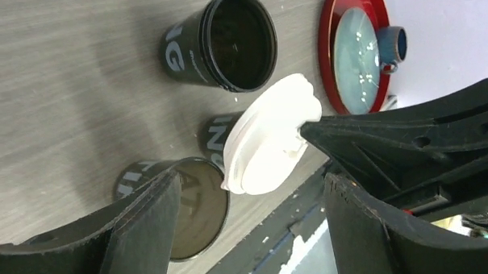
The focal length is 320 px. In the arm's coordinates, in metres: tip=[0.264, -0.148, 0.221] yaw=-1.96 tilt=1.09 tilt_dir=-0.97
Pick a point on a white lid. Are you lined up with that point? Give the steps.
White lid: at (264, 147)
Going straight down, the gripper lands at: (89, 150)
Offset right in the image ≈ 0.029 m
Offset up in the image ≈ 0.012 m
Image right, in the arm's axes = (cos(yaw), sin(yaw)) = (cos(-1.96), sin(-1.96)) = (-0.379, -0.925)
Image up, in the arm's axes = (-sin(yaw), cos(yaw)) = (0.925, -0.379)
Move = offset right × image right + offset up × image up = 0.029 × (-0.379, -0.925) + 0.012 × (0.925, -0.379) = (0.000, -0.031) m
Target = tip + move = (0.264, -0.148) + (0.000, -0.031) = (0.264, -0.179) m
Distance to move = √(0.000² + (-0.031)²) = 0.031 m
Lined up (within 0.02 m)? 0.031 ≥ 0.02, so no
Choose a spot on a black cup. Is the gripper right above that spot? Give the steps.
Black cup: at (212, 136)
Going straight down, the gripper lands at: (89, 150)
Offset right in the image ≈ 0.119 m
Offset up in the image ≈ 0.011 m
Image right, in the arm's axes = (cos(yaw), sin(yaw)) = (cos(-1.96), sin(-1.96)) = (-0.379, -0.925)
Image up, in the arm's axes = (-sin(yaw), cos(yaw)) = (0.925, -0.379)
Move = offset right × image right + offset up × image up = 0.119 × (-0.379, -0.925) + 0.011 × (0.925, -0.379) = (-0.035, -0.114) m
Target = tip + move = (0.264, -0.148) + (-0.035, -0.114) = (0.229, -0.262) m
Distance to move = √((-0.035)² + (-0.114)²) = 0.119 m
Lined up (within 0.02 m)? 0.119 ≥ 0.02, so no
